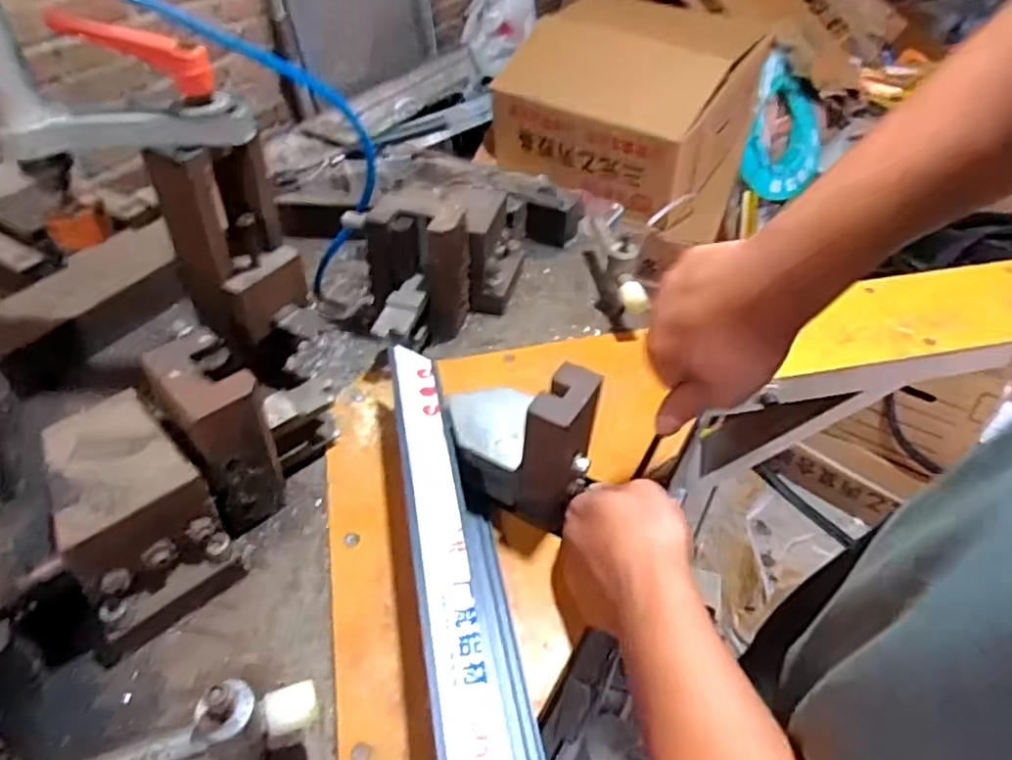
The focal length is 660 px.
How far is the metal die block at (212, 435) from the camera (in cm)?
47.5
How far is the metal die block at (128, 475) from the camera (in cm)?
43.1
